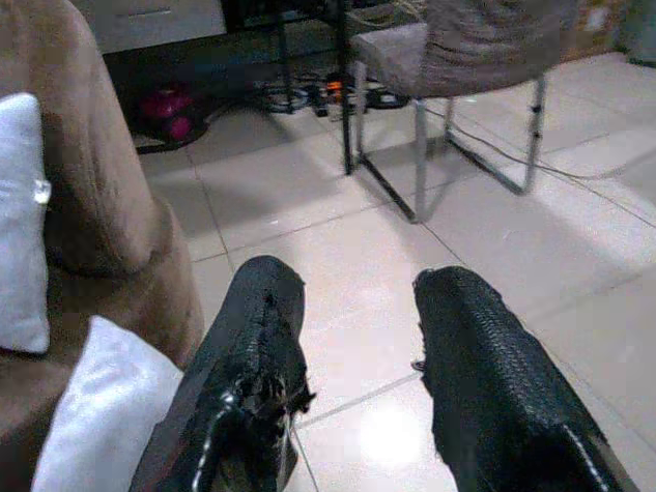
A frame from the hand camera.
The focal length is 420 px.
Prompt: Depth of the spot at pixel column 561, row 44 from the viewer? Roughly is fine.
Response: approx. 97 cm

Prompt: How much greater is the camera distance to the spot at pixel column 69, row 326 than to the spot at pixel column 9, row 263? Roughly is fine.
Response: approx. 9 cm

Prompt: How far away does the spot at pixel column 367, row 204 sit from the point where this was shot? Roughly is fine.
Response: approx. 128 cm

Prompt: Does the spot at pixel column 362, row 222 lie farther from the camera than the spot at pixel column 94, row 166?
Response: yes

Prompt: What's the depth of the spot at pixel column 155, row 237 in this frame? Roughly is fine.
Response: approx. 72 cm

